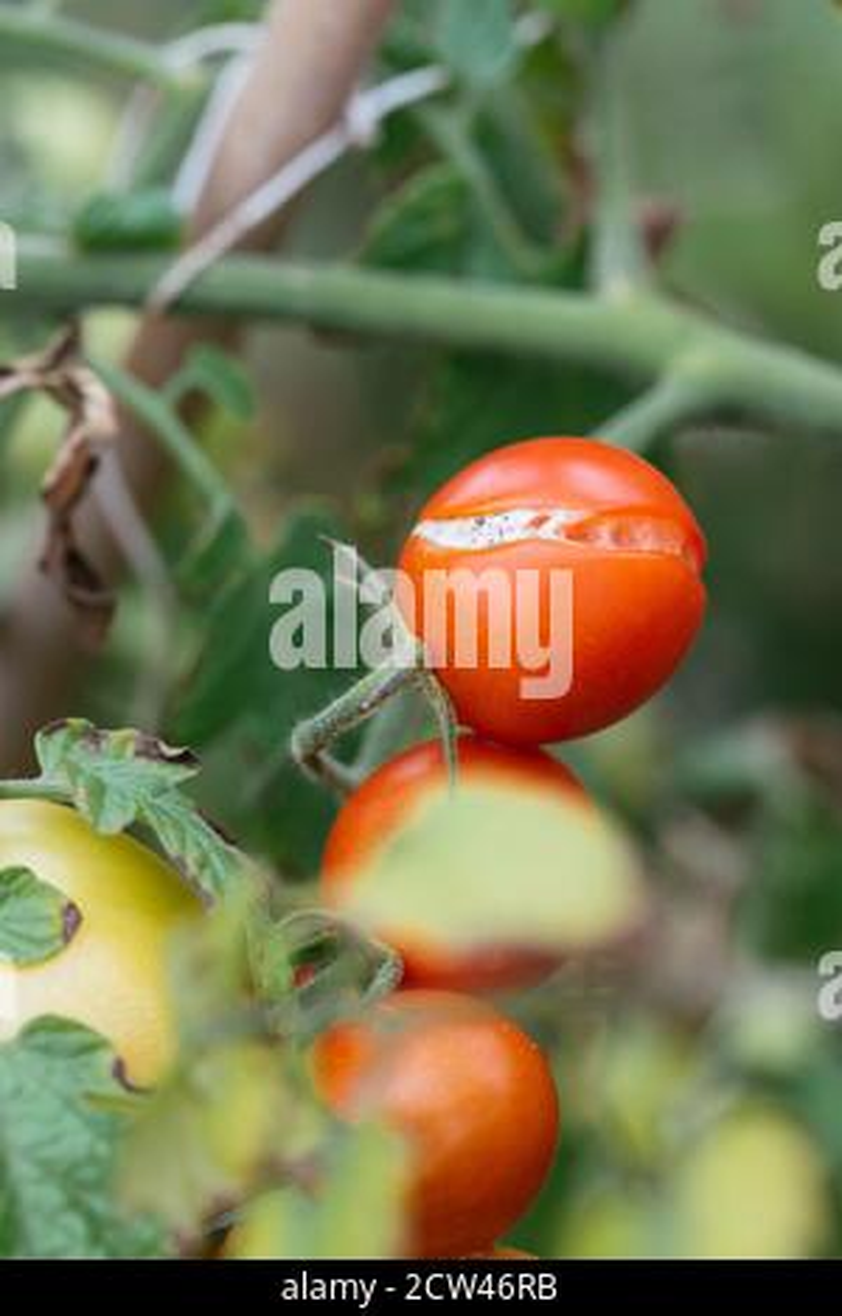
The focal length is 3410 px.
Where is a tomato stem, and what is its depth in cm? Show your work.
Pixel: (349, 719)
Endpoints: (304, 770), (416, 646)
Apparent size = sqrt((416 - 304)**2 + (770 - 646)**2) = 167 px
True size ~ 2.1 cm
Depth = focal length * true size / apparent size = 3410 * 2.1 / 167 = 42.9 cm
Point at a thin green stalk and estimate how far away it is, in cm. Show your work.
Pixel: (169, 439)
Endpoints: (96, 360), (234, 514)
Apparent size = sqrt((234 - 96)**2 + (514 - 360)**2) = 207 px
True size ~ 3.5 cm
Depth = focal length * true size / apparent size = 3410 * 3.5 / 207 = 57.7 cm
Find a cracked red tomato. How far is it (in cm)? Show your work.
Pixel: (554, 587)
Endpoints: (456, 708), (652, 467)
Apparent size = sqrt((652 - 456)**2 + (708 - 467)**2) = 311 px
True size ~ 4.0 cm
Depth = focal length * true size / apparent size = 3410 * 4.0 / 311 = 43.9 cm
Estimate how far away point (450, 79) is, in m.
0.639
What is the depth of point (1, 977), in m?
0.409
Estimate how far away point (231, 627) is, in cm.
56.7
